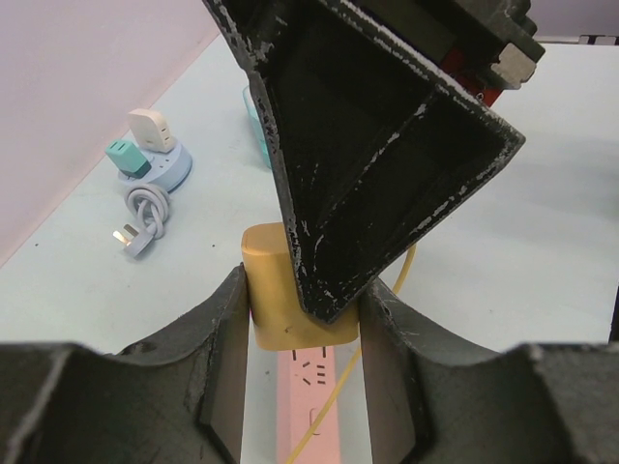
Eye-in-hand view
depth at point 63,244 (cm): 52.9
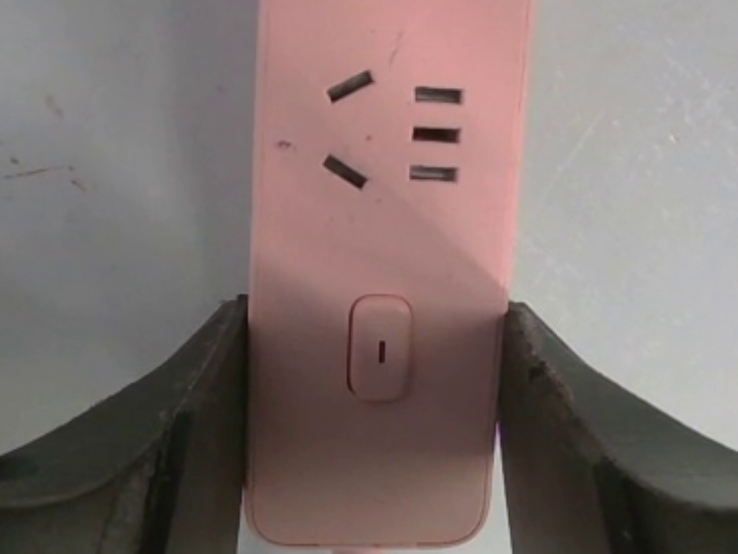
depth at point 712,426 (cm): 18.2
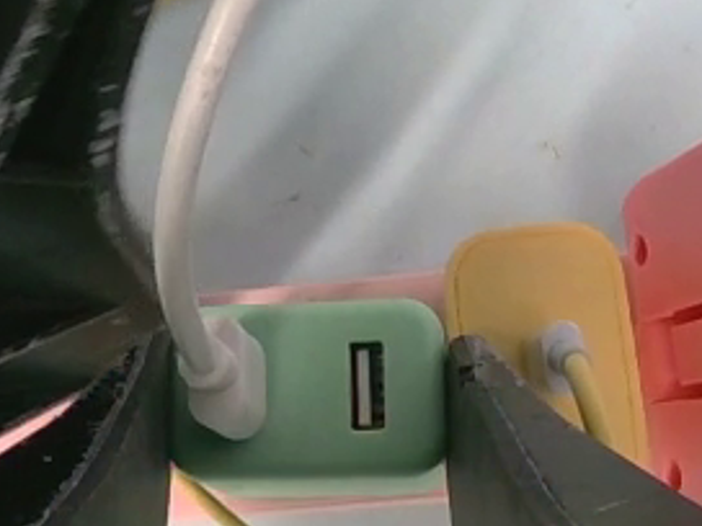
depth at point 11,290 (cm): 14.1
